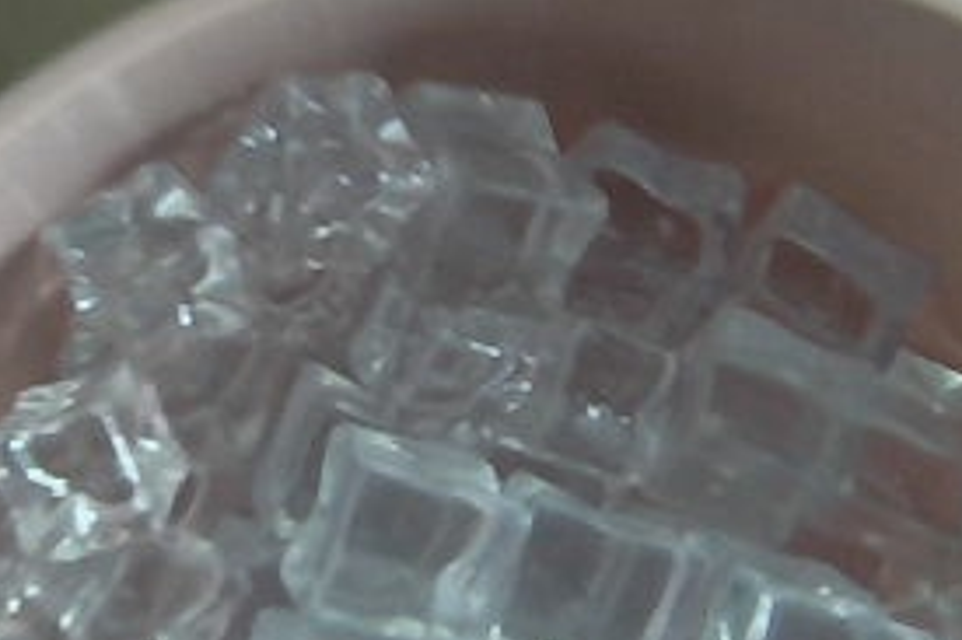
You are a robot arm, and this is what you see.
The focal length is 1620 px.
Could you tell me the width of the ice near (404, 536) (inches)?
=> My estimate is 0.9 in.
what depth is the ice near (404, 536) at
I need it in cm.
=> The depth is 20.3 cm.
